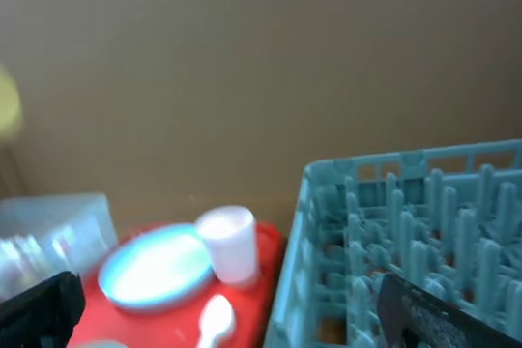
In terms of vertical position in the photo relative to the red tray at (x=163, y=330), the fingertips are further up.
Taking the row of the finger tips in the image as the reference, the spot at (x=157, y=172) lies above it.
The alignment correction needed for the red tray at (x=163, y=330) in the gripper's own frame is 7.6 cm to the left and 24.6 cm down.
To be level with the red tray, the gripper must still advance 18.3 cm.
